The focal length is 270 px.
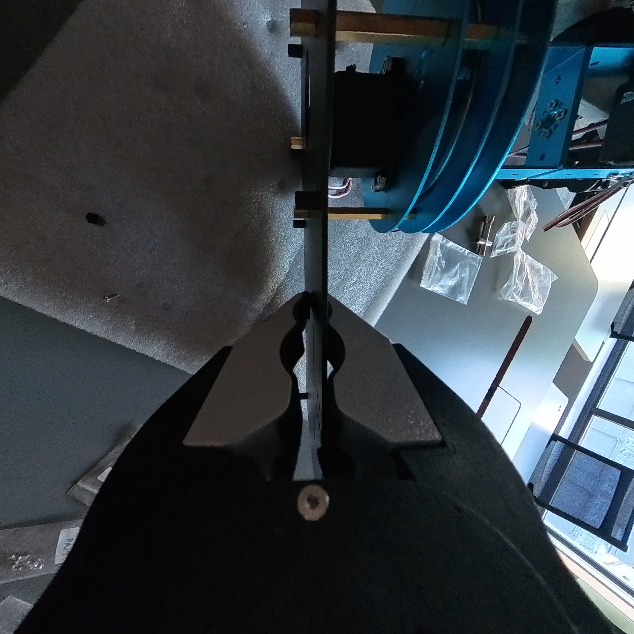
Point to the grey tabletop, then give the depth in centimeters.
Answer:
(446, 329), 32.8 centimeters

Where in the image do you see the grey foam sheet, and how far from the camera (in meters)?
(154, 171), 0.167 meters

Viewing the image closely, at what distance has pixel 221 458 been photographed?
6.2cm

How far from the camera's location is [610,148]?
157 millimetres

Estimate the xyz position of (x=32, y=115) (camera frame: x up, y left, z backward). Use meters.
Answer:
(0.106, 0.150, -0.140)

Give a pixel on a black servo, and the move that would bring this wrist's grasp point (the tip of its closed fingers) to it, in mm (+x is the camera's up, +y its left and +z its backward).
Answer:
(373, 116), offset (77, -27, 34)

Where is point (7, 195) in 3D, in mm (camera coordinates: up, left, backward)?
(65, 165, -142)

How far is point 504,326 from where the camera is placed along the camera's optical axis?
0.383 m

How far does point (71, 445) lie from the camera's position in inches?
7.04

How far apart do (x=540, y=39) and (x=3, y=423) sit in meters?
0.311

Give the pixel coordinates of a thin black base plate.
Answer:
[317, 171]

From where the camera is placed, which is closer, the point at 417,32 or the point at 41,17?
the point at 417,32

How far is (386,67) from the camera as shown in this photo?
4.60 inches

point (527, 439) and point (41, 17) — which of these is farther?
point (527, 439)

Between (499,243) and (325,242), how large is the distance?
0.335 meters

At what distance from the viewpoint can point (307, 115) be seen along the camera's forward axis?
12.8 centimetres

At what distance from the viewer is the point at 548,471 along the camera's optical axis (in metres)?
1.706

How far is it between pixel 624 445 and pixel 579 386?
141.7cm

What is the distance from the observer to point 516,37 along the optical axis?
0.276 feet

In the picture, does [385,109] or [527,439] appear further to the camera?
[527,439]

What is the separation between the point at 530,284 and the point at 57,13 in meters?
0.507
